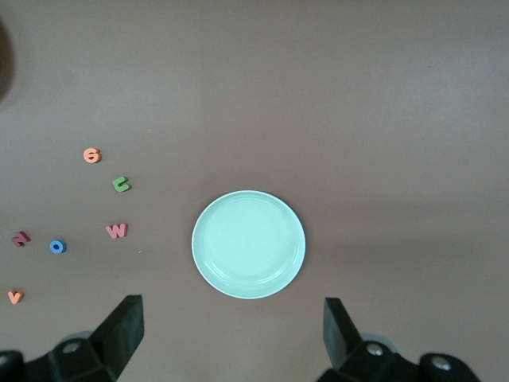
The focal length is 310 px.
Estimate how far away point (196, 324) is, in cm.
59.1
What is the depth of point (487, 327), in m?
0.571
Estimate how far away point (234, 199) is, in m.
0.534
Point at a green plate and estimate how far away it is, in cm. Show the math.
Location: (248, 243)
Edges: (192, 245), (305, 245)
Size in pixels = 305 - 192 = 113 px
True size: about 19.9 cm
Distance from the camera = focal length * true size / size in pixels = 310 * 19.9 / 113 = 54.6 cm
